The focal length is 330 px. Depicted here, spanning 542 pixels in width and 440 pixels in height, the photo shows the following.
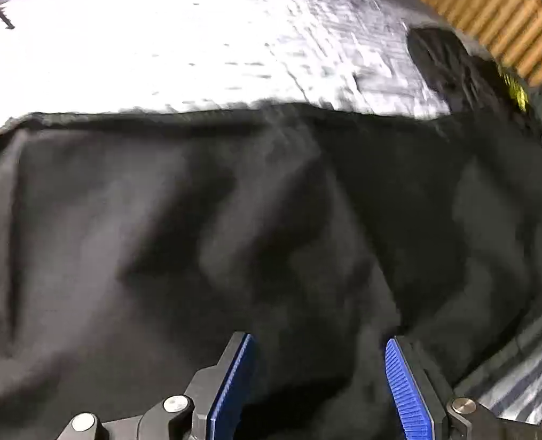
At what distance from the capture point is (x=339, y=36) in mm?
390

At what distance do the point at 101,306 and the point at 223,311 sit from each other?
6.1cm

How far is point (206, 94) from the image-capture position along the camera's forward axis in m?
0.246

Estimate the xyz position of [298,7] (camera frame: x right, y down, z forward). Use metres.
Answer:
(0.029, -0.336, 0.434)

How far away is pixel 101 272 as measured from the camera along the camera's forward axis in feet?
0.477

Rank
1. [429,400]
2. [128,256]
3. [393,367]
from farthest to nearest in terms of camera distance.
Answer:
[128,256]
[393,367]
[429,400]

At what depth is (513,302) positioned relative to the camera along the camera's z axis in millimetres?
181

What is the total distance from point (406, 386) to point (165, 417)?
0.068m

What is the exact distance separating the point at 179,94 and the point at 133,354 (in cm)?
19.3

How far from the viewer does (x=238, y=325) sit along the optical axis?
14.7 cm

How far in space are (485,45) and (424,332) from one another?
0.904 metres

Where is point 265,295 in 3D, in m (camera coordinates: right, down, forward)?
(-0.003, 0.037, 0.160)

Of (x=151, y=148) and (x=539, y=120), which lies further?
(x=539, y=120)

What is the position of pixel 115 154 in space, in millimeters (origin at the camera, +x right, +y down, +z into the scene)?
(-101, -43, 191)

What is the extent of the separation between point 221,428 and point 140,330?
0.079 metres

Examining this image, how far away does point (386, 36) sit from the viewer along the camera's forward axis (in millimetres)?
446

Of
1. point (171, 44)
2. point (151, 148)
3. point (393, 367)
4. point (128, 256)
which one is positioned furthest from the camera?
point (171, 44)

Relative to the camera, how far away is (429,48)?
42.0 centimetres

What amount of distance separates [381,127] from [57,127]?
26.0 cm

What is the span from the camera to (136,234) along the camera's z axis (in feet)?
0.533

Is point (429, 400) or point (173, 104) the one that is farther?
point (173, 104)

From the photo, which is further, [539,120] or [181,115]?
[539,120]

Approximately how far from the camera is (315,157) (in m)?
0.224
